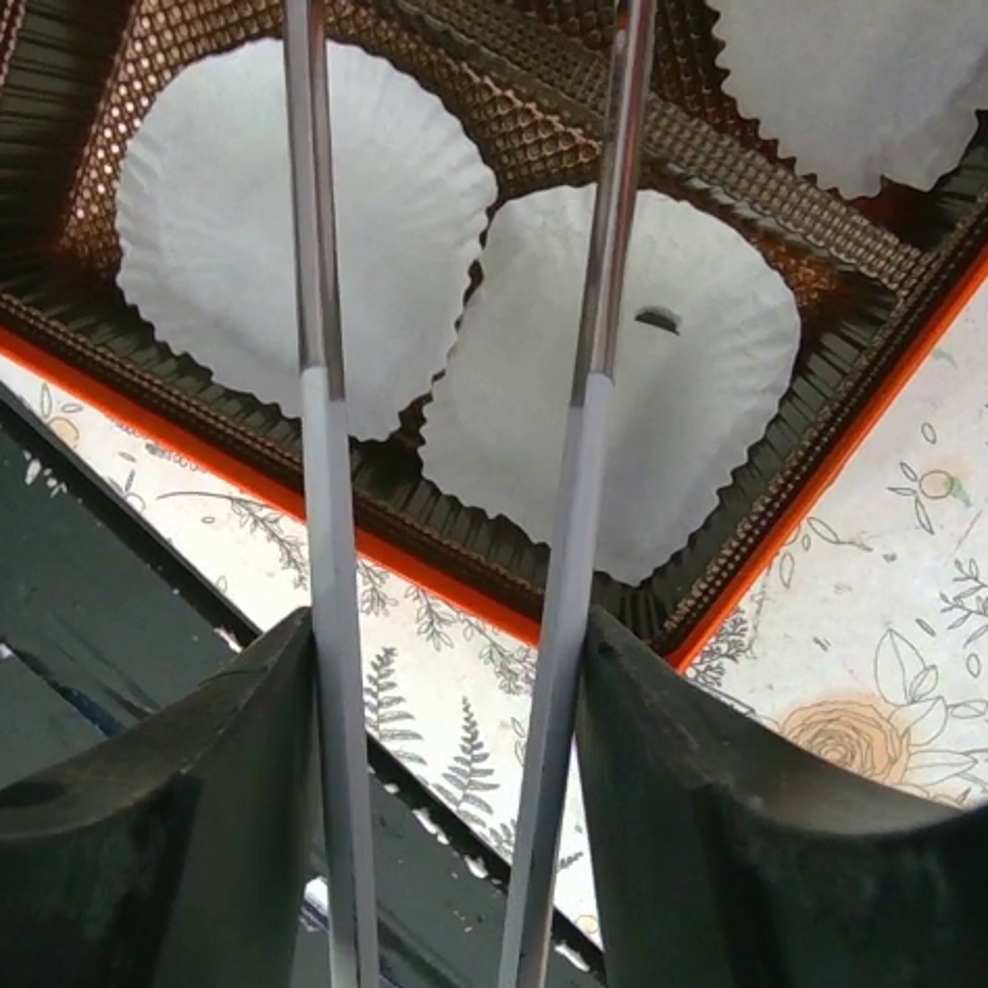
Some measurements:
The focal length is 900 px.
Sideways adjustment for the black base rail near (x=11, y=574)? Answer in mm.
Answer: Left by 141 millimetres
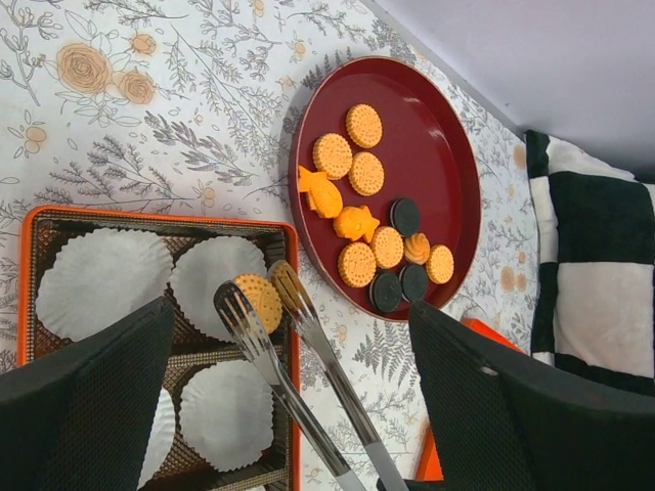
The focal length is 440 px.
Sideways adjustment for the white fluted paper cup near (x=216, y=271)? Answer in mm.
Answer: Left by 70 millimetres
